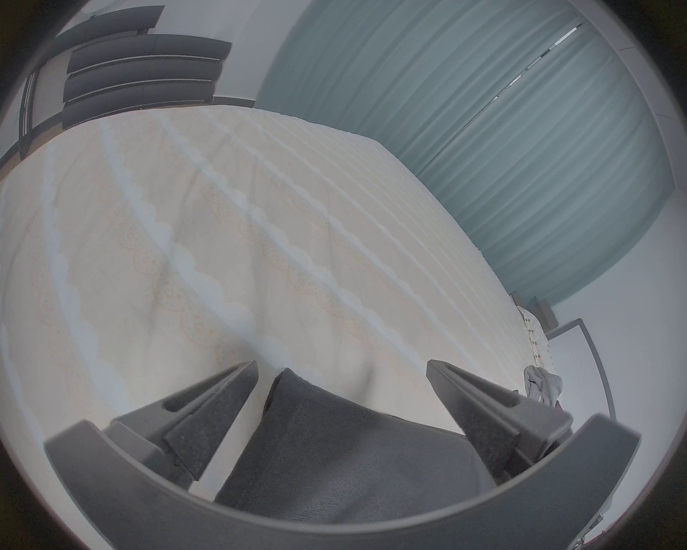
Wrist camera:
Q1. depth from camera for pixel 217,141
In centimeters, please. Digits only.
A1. 17.5

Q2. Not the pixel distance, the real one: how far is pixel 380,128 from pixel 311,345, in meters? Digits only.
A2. 1.558

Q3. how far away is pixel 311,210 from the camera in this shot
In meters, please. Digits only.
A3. 0.204

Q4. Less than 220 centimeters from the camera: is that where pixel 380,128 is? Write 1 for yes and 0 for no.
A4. 1

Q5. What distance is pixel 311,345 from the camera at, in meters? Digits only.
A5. 0.123

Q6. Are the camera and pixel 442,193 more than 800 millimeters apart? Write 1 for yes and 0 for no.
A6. 1

